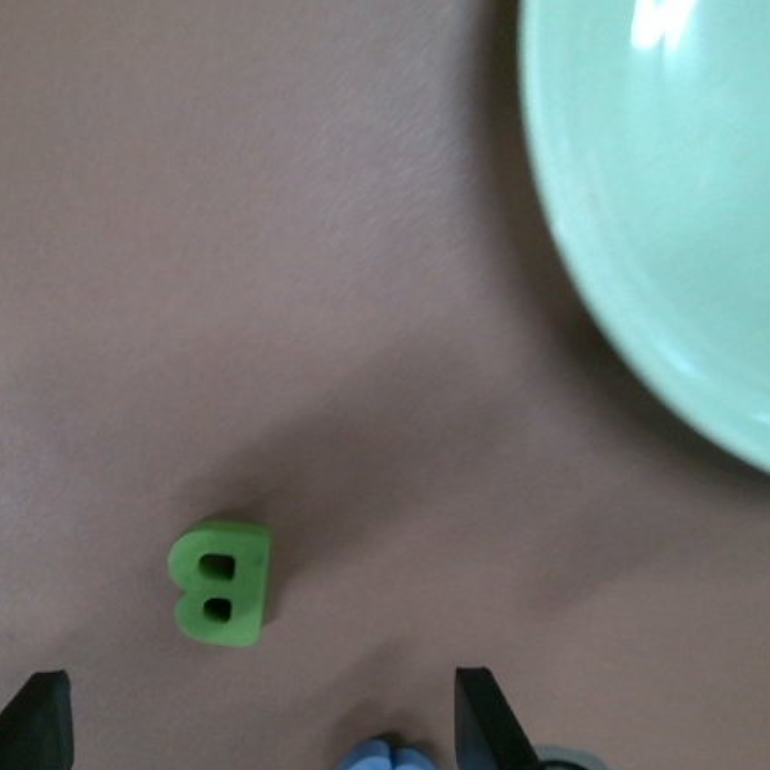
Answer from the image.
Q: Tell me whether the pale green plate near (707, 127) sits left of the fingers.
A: No.
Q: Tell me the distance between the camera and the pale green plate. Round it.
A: 16 cm.
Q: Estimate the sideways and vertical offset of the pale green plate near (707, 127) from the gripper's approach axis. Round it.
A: 10 cm to the right, 13 cm up.
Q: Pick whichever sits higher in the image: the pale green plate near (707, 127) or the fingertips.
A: The pale green plate near (707, 127).
